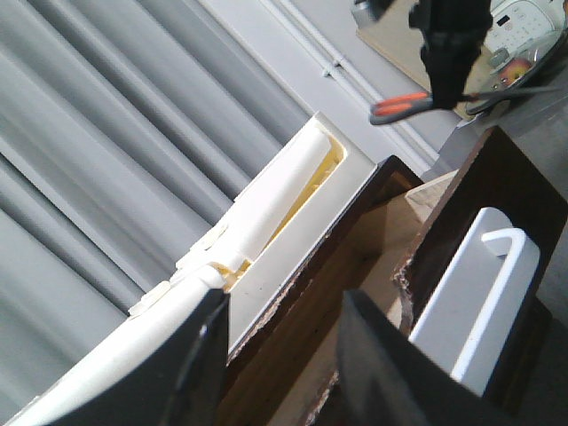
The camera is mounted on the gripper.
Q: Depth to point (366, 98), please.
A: about 1.111 metres
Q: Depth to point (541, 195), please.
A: about 0.285 metres
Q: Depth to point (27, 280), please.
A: about 0.701 metres
